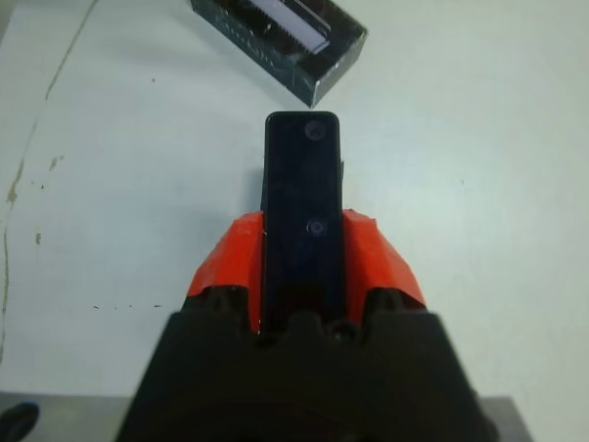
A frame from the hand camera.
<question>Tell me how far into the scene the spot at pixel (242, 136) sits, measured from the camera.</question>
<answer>approximately 205 millimeters</answer>
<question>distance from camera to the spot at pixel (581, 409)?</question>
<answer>approximately 186 millimeters</answer>
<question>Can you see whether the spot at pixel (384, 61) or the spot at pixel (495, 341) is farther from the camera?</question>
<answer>the spot at pixel (384, 61)</answer>
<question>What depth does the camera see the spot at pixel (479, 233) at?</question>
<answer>approximately 205 millimeters</answer>
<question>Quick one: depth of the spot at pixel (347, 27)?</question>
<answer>approximately 195 millimeters</answer>
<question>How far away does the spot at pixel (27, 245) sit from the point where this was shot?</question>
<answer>approximately 183 millimeters</answer>
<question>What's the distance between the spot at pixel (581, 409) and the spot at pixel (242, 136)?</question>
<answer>approximately 307 millimeters</answer>
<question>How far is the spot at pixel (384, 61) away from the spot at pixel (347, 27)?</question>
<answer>approximately 44 millimeters</answer>
